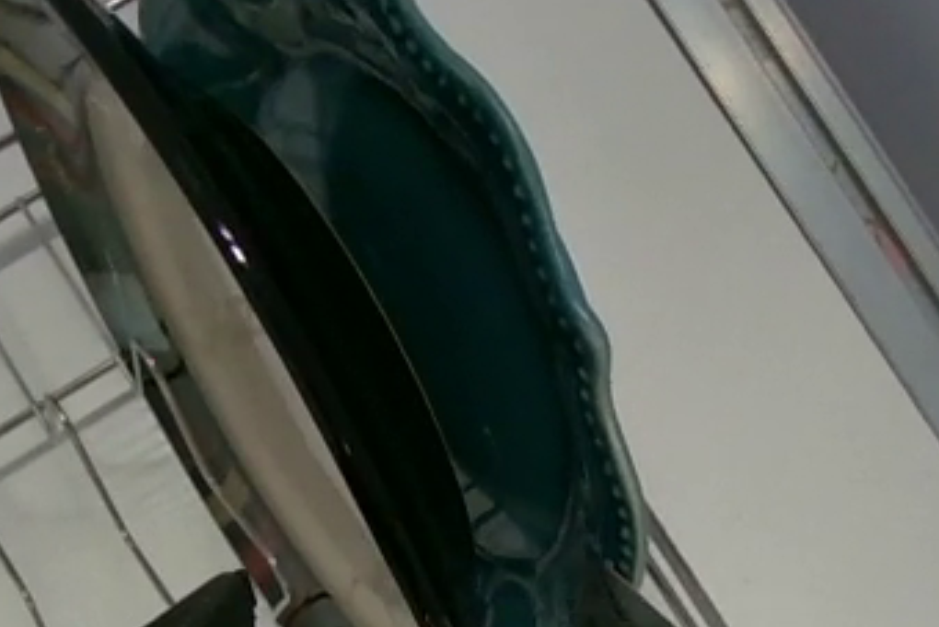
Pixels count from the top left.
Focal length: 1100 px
[INFO] L/R of the small dark blue shell-shaped plate seen at (274, 4) w.r.t. gripper: Left.
[INFO] the small dark blue shell-shaped plate seen at (274, 4) forward offset from the fingertips along the approach axis: 13 centimetres.
